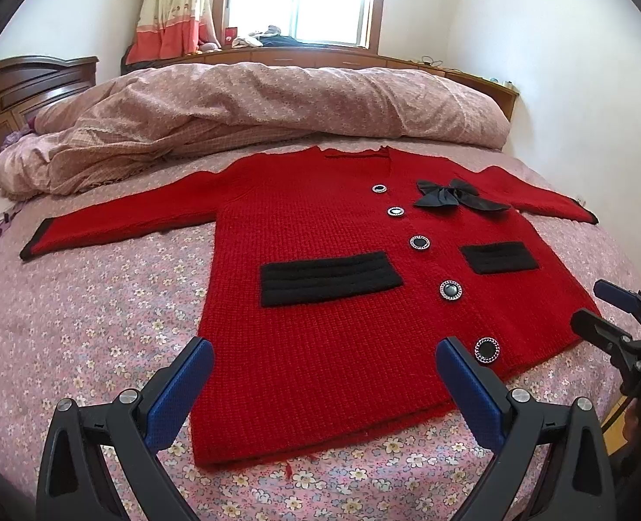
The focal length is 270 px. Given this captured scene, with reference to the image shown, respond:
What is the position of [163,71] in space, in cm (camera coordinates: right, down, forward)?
(-37.0, -44.1, 42.5)

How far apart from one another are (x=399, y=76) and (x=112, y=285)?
2.606 feet

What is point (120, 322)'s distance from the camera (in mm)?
183

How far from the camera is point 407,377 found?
0.162 meters

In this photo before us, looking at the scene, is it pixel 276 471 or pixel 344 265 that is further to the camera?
pixel 344 265

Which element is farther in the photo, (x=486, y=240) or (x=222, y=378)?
(x=486, y=240)

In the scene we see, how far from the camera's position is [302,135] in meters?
0.538

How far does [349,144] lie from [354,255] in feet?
1.232

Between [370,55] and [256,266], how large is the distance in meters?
2.340

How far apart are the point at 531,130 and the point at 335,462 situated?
7.174ft

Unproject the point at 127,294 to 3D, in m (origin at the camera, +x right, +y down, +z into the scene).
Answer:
(-0.187, 0.032, 0.208)

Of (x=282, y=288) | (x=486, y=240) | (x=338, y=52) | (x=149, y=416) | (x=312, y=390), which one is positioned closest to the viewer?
(x=149, y=416)

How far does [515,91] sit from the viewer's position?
130.3cm

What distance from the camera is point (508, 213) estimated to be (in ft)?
1.095

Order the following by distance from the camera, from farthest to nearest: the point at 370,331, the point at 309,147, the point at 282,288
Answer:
the point at 309,147, the point at 282,288, the point at 370,331

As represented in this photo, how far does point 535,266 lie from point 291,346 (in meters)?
0.301

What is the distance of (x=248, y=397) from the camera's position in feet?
0.486

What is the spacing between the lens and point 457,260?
25.4 centimetres

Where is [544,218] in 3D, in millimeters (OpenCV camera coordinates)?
(430, -83, 376)

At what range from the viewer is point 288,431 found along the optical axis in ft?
0.440

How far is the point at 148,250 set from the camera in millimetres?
261

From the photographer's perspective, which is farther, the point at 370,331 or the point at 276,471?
the point at 370,331
